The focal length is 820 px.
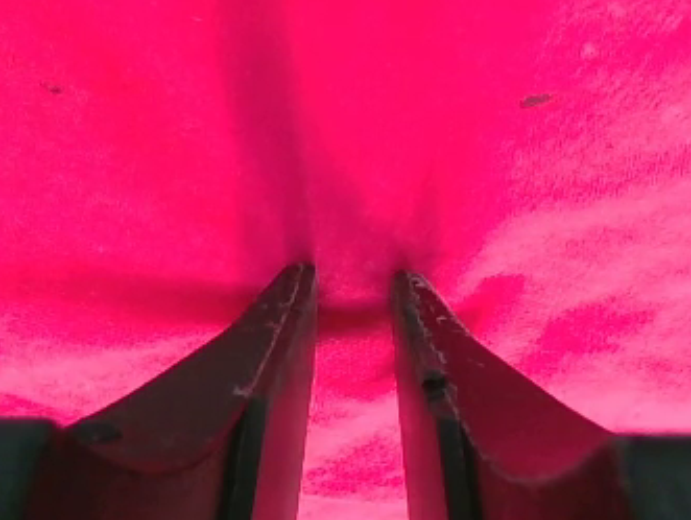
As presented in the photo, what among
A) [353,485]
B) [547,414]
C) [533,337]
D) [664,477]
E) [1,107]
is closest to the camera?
[664,477]

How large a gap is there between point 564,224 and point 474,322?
0.03 m

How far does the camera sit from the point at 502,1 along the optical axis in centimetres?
11.9

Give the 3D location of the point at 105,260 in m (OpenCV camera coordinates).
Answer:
(-0.042, 0.000, 0.144)

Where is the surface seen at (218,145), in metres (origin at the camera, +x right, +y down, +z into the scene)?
(-0.021, -0.019, 0.131)

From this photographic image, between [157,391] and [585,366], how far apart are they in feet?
0.35

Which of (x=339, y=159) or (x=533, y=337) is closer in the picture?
(x=339, y=159)

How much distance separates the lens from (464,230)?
0.14 m

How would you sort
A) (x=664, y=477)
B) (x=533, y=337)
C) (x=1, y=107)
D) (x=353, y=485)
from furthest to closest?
(x=353, y=485)
(x=533, y=337)
(x=1, y=107)
(x=664, y=477)

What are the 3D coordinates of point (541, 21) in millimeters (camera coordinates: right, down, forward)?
(30, -36, 120)

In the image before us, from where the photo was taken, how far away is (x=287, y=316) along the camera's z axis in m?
0.12

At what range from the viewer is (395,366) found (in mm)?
156

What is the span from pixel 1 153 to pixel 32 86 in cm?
1.3

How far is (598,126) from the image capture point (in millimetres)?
130

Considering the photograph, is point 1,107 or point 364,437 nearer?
point 1,107

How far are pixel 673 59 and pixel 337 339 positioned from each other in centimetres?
7.8

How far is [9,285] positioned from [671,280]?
12.2cm

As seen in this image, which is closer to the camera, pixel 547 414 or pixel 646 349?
pixel 547 414

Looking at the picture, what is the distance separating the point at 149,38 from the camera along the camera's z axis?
0.12 metres

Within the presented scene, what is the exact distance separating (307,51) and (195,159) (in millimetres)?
26

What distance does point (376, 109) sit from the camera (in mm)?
129

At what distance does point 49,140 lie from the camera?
5.03 inches

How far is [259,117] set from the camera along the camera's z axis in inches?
5.07
